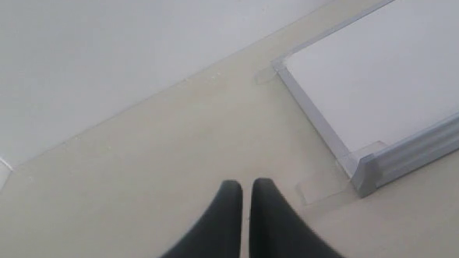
the board seen at (405,86) left-right relation to gripper: Right
the board seen at (405,86) axial distance ahead of gripper: 28 cm
